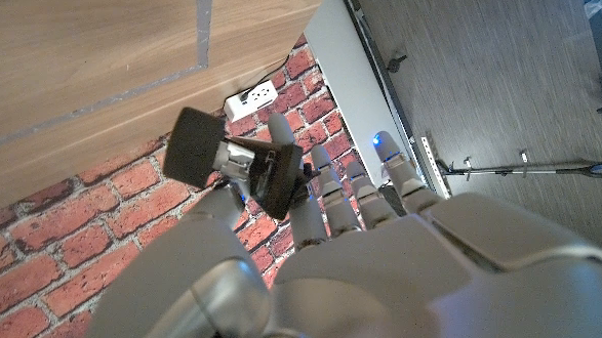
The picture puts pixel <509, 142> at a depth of 1278 millimetres.
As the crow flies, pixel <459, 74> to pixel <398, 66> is 406 millimetres.
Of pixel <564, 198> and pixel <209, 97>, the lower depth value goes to pixel <209, 97>.
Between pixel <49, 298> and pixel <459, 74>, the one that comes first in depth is pixel <49, 298>.
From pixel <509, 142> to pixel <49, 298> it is 1924 millimetres.
